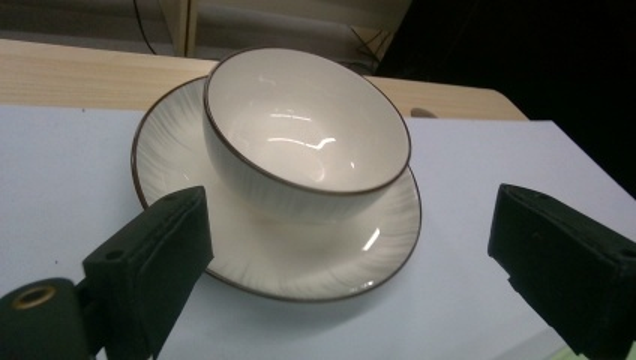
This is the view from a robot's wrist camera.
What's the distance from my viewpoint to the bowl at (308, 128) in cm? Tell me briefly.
The bowl at (308, 128) lies at roughly 22.2 cm from the camera.

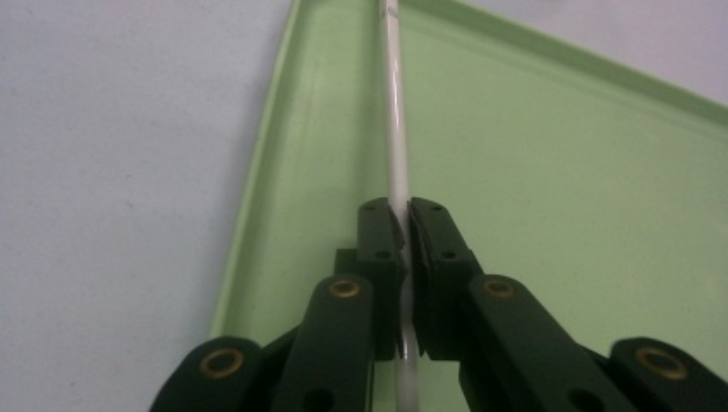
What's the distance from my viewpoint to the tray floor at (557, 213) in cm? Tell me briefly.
The tray floor at (557, 213) lies at roughly 16.1 cm from the camera.

